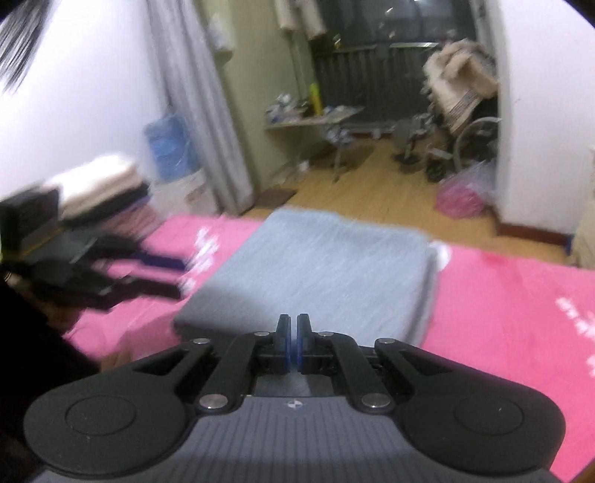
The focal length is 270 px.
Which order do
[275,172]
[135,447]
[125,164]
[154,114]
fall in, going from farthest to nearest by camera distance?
[275,172]
[154,114]
[125,164]
[135,447]

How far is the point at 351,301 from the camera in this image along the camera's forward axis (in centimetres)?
25.8

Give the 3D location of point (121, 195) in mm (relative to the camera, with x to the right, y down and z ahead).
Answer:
(-368, -133, 499)

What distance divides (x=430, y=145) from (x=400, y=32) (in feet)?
5.017

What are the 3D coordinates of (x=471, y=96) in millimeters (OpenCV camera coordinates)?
(867, -797, 997)

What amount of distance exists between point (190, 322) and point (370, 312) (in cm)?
17.6

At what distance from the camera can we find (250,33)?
1439 millimetres

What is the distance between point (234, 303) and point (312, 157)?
87.69 inches

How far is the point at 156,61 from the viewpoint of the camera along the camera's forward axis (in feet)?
3.931

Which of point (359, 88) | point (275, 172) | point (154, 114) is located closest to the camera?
point (154, 114)

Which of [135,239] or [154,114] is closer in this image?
[135,239]

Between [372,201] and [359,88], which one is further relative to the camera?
[359,88]

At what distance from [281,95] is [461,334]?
2060 mm

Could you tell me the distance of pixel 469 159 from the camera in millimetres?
1338

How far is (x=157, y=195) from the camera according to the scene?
1.551m

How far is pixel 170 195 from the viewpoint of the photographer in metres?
1.522

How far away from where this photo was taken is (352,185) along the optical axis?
5.786ft

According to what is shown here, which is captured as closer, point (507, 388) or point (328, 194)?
point (507, 388)

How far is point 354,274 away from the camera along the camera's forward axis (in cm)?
28.4

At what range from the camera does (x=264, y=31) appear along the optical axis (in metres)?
1.524

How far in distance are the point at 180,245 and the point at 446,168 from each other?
1634 mm

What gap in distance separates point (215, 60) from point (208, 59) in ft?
0.163

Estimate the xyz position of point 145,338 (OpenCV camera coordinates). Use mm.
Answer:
(-205, 110, 332)
